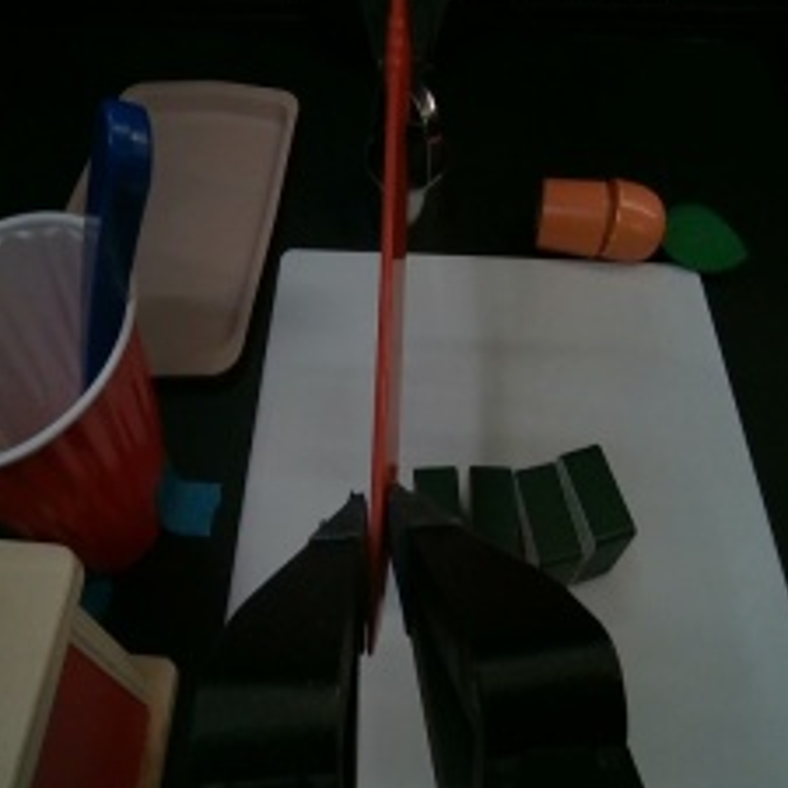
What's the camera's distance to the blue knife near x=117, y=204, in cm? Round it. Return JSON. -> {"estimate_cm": 17}
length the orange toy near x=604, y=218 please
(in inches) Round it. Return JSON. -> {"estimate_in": 3}
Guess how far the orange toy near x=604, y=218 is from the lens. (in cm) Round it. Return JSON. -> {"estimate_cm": 33}
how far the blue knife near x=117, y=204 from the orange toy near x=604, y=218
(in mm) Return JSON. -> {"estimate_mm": 277}
